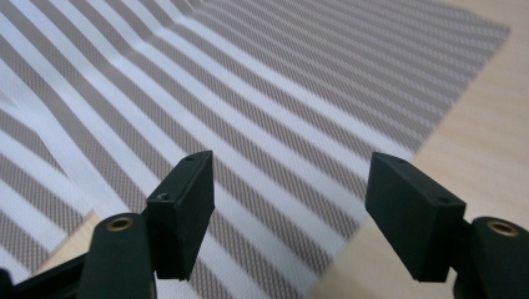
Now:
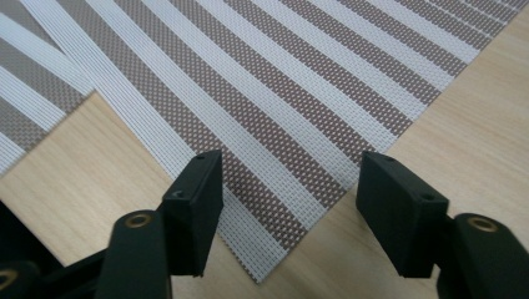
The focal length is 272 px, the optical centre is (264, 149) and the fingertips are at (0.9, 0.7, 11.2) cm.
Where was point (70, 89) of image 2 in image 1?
[72, 210]
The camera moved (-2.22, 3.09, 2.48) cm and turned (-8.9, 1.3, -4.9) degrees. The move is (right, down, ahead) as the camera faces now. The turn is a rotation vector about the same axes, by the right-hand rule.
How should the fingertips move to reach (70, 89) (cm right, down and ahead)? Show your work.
In image 1: (72, 210)
Lens distortion: small
Corrected for the turn = (72, 210) rotated by (8.9, -1.3, 4.9) degrees = (63, 151)
Parallax in y = 151 − 89 = 62 px
Pixels from centre = 151 − 149 = 2 px
Depth = (focal length × move down − pixels from centre × move ahead) ÷ parallax = (272 × 3.09 − 2 × 2.48) ÷ 62 = (840.48 − 4.96) ÷ 62 = 835.52 ÷ 62 = 13.5 cm
Right of the camera = (x − centre x) × depth ÷ focal length = (70 − 264) × 13.5 ÷ 272 = -9.6 cm
Down from the camera = (y − centre y) × depth ÷ focal length = (89 − 149) × 13.5 ÷ 272 = -3.0 cm
Offset = (right, down, depth) − fingertips = (-9.6, -3.0, 13.5) − (0.9, 0.7, 11.2) = (-10.5, -3.7, 2.3) cm
Between the fingers? no
